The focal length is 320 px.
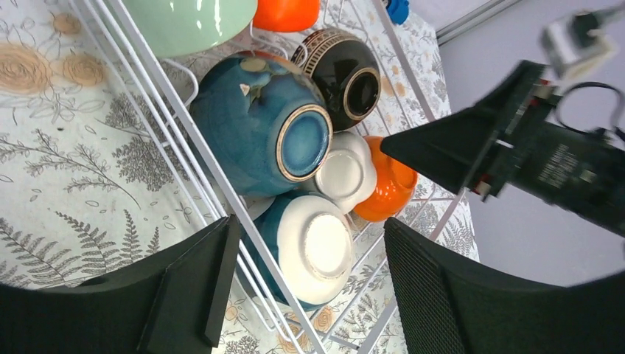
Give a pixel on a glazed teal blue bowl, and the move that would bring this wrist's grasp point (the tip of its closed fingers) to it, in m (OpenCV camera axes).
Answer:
(254, 133), offset (-0.038, -0.051, 0.065)

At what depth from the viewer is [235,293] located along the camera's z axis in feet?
0.977

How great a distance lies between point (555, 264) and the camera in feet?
2.030

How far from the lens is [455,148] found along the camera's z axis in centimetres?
24.1

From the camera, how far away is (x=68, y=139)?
9.40 inches

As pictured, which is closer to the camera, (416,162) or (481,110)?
(481,110)

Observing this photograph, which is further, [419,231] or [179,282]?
[419,231]

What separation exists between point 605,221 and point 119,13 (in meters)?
0.340

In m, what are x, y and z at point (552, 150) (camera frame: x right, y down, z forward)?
(0.176, -0.022, 0.232)

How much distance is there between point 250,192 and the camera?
24.4cm

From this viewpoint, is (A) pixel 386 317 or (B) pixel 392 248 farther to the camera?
(A) pixel 386 317

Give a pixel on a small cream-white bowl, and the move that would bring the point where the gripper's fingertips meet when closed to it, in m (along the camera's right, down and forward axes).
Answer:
[345, 173], offset (0.034, -0.026, 0.176)

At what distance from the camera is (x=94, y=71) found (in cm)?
26.1

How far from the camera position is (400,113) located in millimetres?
576

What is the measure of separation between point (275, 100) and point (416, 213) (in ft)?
1.264

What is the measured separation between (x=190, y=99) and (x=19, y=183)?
0.424ft

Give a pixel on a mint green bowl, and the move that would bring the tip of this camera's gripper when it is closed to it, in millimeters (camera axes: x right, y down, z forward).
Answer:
(188,22), offset (-81, -124, 59)

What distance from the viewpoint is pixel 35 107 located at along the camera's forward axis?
0.755 ft

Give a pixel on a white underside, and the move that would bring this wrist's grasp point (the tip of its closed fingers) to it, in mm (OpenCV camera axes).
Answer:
[313,247], offset (2, 35, 107)

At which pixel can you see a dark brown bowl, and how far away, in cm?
(343, 74), 31.3 cm

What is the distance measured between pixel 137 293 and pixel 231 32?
0.209m

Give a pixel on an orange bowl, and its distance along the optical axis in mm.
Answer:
[394,188], 372 mm

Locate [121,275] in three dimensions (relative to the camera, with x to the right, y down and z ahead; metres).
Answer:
(-0.048, 0.024, 0.078)
